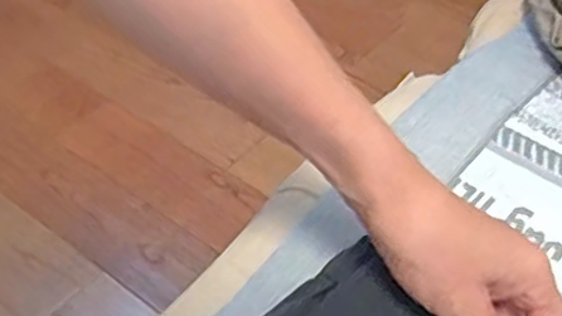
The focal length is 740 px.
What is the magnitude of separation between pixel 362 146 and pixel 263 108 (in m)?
0.048

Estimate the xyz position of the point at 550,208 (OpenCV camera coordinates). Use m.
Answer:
(0.172, 0.032, 0.451)

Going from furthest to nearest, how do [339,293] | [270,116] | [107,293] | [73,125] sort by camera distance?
[73,125], [107,293], [339,293], [270,116]

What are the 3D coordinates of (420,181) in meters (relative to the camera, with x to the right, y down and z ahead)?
(0.068, 0.012, 0.354)

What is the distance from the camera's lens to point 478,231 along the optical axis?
357 mm

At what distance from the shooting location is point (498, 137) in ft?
1.636

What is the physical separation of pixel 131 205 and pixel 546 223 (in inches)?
35.85

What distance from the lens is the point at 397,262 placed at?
0.355 m

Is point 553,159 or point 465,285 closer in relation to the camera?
point 465,285

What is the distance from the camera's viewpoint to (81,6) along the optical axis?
1632mm

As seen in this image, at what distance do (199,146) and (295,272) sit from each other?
0.915 metres

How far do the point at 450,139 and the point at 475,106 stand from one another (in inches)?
1.34

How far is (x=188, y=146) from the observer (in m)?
1.350

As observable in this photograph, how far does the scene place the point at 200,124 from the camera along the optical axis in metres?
1.381

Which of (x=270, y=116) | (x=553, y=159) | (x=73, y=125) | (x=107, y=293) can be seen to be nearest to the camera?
(x=270, y=116)

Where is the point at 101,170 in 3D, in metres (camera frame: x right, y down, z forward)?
(-0.303, 0.022, 1.329)

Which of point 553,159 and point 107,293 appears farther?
point 107,293

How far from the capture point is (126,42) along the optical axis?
1550 mm

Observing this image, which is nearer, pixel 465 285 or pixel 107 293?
pixel 465 285

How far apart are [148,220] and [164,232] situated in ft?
0.150

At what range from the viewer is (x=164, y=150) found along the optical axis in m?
1.349

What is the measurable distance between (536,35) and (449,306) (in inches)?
11.41

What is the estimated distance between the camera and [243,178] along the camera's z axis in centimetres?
127.1
